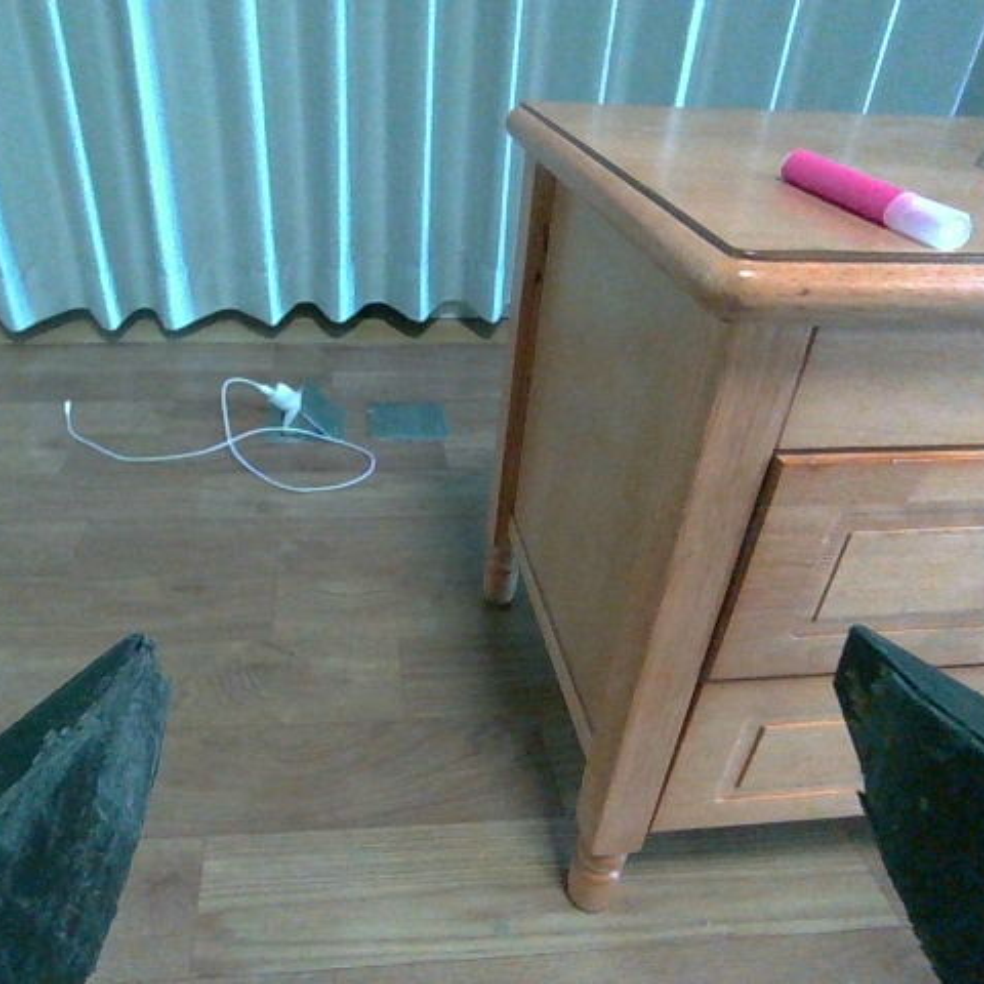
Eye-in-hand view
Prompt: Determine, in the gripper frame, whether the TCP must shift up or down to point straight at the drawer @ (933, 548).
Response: down

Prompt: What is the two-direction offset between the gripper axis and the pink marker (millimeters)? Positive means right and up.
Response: (199, 3)

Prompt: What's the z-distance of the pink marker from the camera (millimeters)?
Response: 356

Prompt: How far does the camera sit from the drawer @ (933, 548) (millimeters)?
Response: 425

